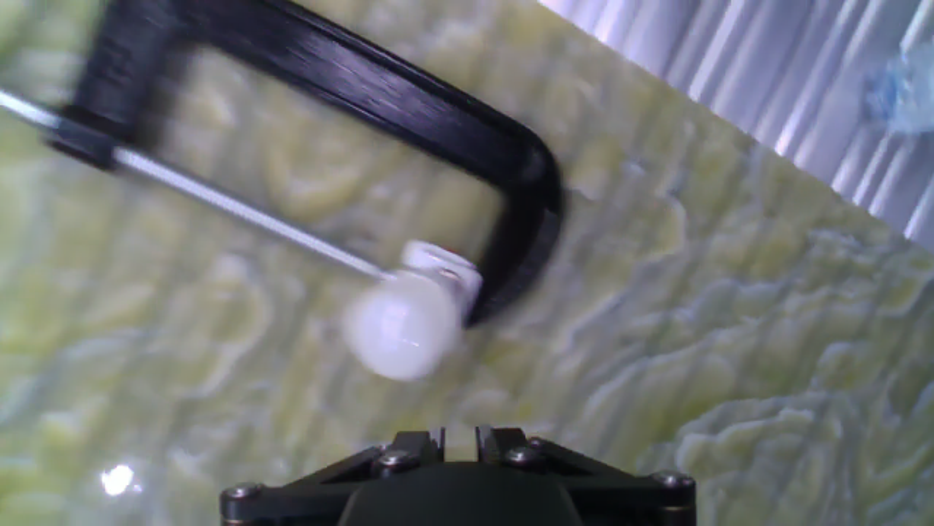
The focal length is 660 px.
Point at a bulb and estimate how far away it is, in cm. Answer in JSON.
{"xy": [403, 316], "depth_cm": 32.7}
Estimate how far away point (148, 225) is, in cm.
40.2
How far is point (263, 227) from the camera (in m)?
0.401
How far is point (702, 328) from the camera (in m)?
0.493
